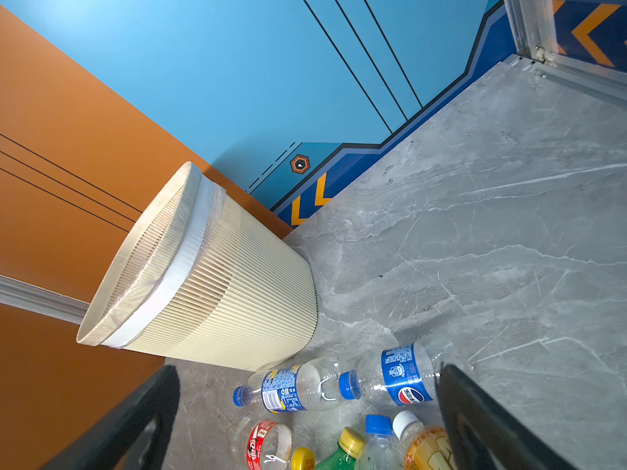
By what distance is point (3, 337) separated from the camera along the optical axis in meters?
0.631

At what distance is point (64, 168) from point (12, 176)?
102 mm

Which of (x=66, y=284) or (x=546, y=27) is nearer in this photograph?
(x=546, y=27)

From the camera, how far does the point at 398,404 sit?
12.17 inches

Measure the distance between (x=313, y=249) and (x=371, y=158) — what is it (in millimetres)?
234

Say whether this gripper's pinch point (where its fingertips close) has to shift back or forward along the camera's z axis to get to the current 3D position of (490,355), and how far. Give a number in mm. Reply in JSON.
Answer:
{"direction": "forward", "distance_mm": 207}

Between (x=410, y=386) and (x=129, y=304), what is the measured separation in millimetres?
322

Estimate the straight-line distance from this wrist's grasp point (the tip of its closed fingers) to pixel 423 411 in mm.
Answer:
298

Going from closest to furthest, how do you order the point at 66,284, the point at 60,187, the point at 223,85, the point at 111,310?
the point at 111,310 < the point at 223,85 < the point at 60,187 < the point at 66,284

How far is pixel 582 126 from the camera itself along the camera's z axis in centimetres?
34.6

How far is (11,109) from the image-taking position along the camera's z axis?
433mm

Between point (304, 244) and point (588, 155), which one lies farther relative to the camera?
point (304, 244)

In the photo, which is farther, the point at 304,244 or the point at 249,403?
the point at 304,244

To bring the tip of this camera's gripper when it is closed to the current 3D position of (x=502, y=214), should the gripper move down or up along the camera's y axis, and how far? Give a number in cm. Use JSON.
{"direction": "up", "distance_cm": 7.5}

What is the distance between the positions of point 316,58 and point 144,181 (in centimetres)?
42.4

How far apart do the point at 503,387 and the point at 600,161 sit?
270 millimetres

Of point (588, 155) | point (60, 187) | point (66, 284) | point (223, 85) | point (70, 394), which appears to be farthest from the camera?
point (66, 284)

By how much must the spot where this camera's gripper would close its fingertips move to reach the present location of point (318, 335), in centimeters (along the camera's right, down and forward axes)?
(1.0, 11.8, 37.9)

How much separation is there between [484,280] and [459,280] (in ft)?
0.097

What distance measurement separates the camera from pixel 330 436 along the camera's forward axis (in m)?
0.377

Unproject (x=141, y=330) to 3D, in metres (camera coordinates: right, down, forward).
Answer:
(-0.219, 0.113, 0.333)

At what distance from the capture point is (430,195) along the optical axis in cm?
45.2

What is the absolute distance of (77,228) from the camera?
0.604m

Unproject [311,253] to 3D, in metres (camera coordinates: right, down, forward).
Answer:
(-0.006, 0.037, 0.590)

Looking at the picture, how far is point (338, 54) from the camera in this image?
0.460 metres

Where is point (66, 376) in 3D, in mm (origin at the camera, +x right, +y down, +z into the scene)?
(-645, 345, 680)

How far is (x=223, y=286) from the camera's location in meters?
0.350
